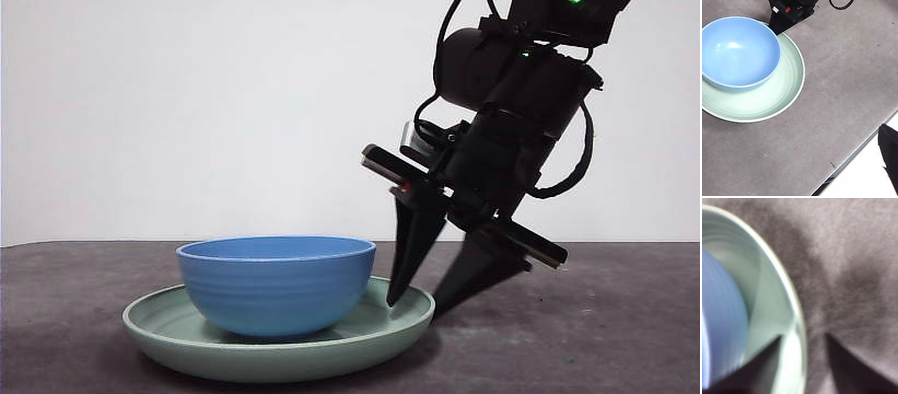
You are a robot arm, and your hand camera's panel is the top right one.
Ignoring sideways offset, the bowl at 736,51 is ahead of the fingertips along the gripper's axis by 35.8 cm.
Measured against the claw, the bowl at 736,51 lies left.
